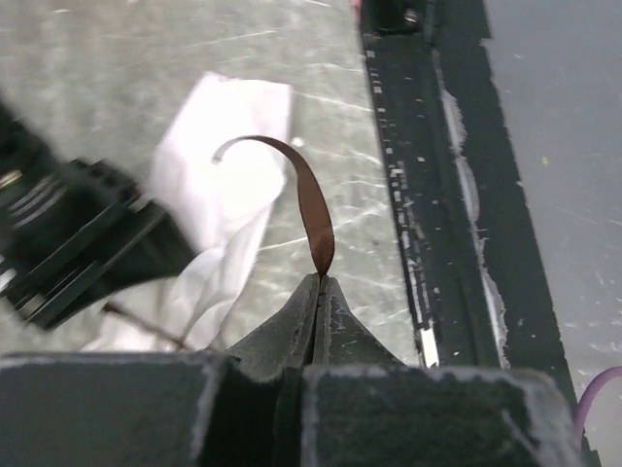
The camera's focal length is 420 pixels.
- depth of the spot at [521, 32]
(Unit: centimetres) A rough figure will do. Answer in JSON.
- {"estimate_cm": 40}
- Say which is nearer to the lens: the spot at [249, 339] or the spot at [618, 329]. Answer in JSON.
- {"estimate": "spot at [249, 339]"}
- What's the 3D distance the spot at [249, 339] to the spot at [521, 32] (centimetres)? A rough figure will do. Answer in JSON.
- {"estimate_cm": 44}
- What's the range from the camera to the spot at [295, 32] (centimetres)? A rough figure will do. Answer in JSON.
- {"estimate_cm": 41}
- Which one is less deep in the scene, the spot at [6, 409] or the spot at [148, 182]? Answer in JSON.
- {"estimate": "spot at [6, 409]"}
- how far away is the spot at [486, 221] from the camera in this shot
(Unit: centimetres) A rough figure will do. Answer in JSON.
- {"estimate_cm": 36}
